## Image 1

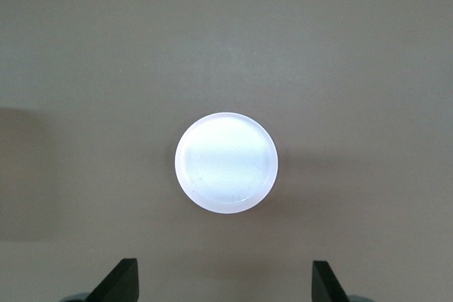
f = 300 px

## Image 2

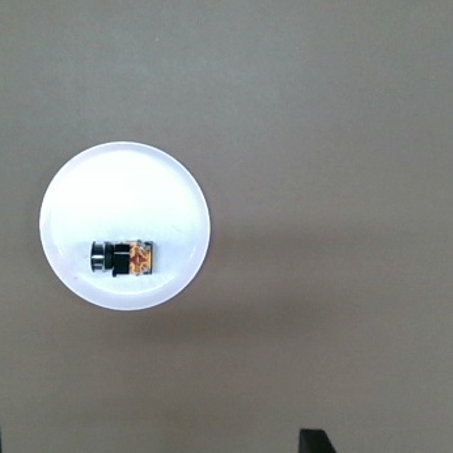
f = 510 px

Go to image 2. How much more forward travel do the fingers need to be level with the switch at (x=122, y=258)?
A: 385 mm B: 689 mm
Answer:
A
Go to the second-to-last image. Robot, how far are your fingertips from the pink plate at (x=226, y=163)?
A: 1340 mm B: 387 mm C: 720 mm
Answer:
B
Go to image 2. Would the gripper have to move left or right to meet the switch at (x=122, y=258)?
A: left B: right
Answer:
A
